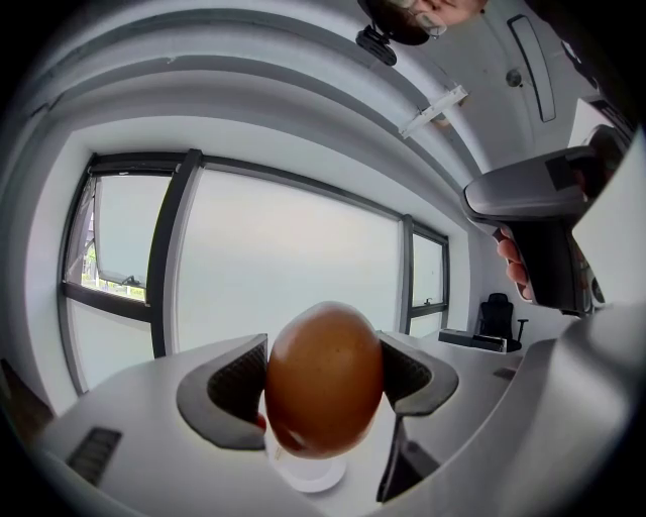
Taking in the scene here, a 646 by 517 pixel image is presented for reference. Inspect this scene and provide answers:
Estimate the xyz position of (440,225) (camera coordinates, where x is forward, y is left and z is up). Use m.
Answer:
(1.378, -1.247, 0.358)

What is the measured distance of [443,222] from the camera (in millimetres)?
1288

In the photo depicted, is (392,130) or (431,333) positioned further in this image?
(431,333)

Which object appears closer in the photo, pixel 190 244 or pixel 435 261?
pixel 190 244

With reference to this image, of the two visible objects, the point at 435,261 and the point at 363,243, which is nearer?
the point at 363,243

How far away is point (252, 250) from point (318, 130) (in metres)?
0.71

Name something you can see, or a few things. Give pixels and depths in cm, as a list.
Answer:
- brown egg (326,376): 6.3 cm

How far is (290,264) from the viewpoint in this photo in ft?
2.89

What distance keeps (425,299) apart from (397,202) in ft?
3.52

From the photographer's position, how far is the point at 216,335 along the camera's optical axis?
0.67 meters

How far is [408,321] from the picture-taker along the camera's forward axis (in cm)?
118.7

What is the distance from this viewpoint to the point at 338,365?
65 mm

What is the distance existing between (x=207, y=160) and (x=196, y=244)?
0.49 meters

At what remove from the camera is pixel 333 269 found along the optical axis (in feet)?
3.30

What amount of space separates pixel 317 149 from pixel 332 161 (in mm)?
108

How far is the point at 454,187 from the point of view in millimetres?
1059

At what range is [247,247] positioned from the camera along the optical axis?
0.78m

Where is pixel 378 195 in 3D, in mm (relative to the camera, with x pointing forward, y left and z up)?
(1021, -391, 462)
